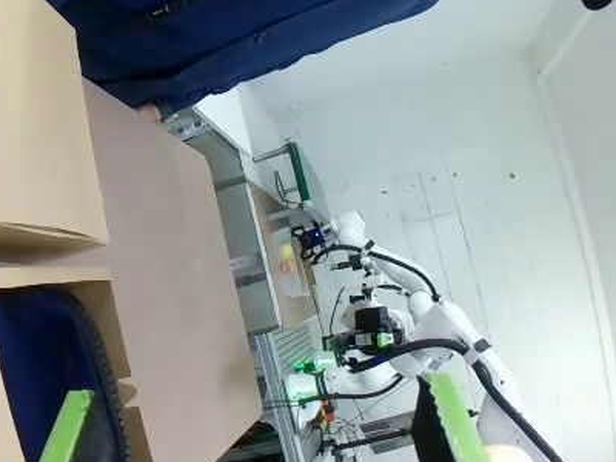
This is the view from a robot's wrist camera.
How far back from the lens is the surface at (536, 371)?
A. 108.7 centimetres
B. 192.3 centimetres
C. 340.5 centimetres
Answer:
C
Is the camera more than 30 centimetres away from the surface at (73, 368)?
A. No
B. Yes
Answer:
B
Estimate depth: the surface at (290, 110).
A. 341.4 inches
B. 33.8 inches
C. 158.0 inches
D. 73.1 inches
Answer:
C
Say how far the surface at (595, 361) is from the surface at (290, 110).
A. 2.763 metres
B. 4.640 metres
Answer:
A
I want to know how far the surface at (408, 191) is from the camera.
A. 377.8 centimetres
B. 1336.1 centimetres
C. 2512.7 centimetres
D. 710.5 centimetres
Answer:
A
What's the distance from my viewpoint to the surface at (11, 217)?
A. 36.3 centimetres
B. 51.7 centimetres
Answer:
A
